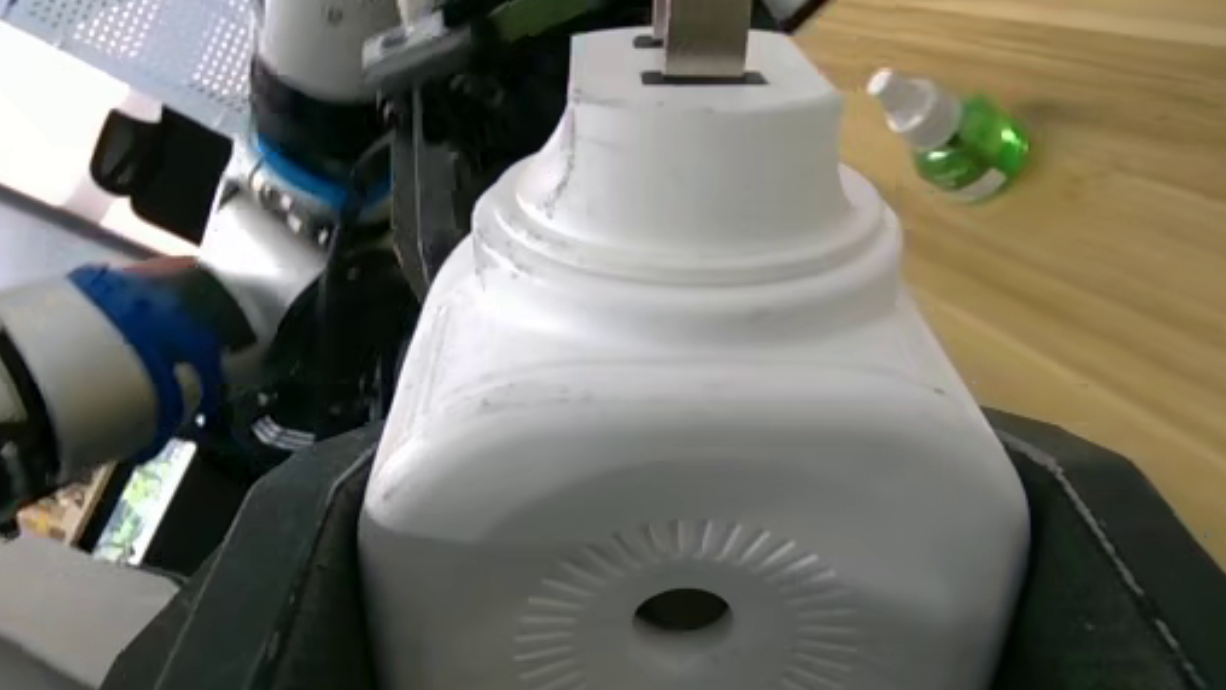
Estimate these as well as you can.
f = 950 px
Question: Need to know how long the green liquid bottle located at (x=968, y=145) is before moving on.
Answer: That's around 3.0 inches.

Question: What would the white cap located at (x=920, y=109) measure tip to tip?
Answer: 1.8 inches.

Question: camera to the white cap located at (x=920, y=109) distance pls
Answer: That's 16.2 inches.

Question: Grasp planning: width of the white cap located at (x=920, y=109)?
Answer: Maybe 1.0 inches.

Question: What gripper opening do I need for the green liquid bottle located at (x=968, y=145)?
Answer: Roughly 1.4 inches.

